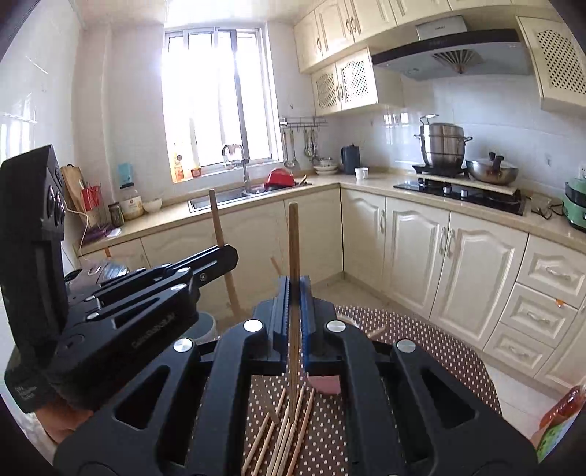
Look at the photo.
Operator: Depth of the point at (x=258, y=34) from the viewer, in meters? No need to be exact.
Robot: Close to 1.55 m.
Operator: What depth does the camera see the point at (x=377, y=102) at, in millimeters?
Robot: Maybe 1314 mm.
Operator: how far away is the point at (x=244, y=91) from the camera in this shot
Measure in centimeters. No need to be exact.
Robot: Maybe 168 cm.
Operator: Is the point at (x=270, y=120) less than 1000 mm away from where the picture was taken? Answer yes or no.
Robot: no
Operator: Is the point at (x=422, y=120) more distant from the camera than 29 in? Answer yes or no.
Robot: yes
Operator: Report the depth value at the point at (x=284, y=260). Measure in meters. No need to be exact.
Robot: The depth is 1.45 m.
